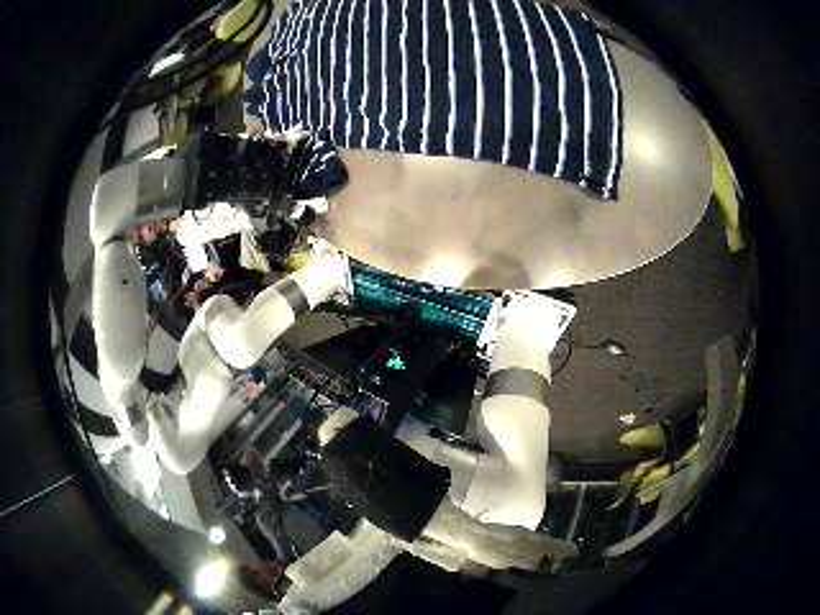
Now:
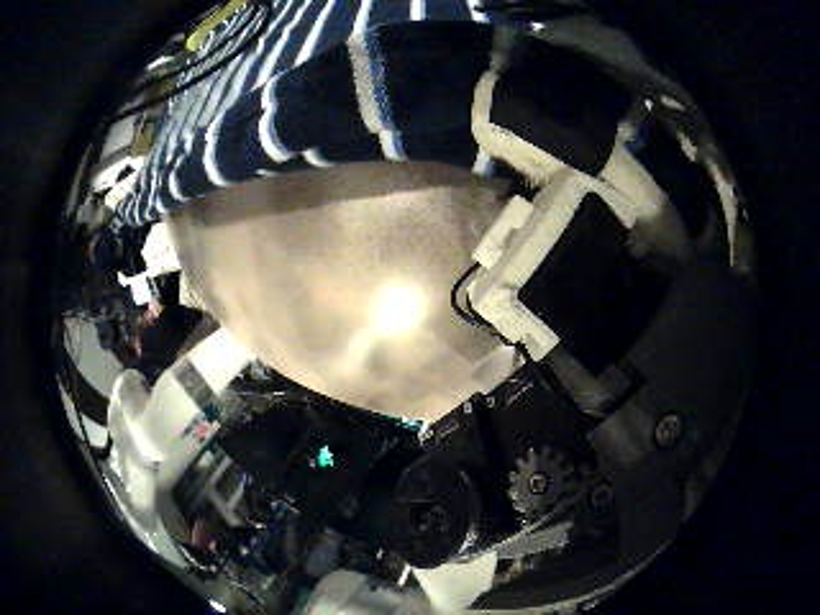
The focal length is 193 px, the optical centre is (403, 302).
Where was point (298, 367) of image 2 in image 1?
[409, 257]
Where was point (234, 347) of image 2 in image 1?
[330, 270]
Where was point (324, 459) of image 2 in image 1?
[397, 365]
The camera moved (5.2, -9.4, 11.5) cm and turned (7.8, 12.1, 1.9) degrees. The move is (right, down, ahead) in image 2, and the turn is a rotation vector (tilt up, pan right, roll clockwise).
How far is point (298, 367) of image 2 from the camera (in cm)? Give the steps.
In image 1: (409, 257)
Lens distortion: too large to triangulate
Depth by eye ~ 17.5 cm
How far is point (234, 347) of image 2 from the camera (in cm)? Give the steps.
In image 1: (330, 270)
Lens distortion: too large to triangulate
Depth by eye ~ 28.0 cm
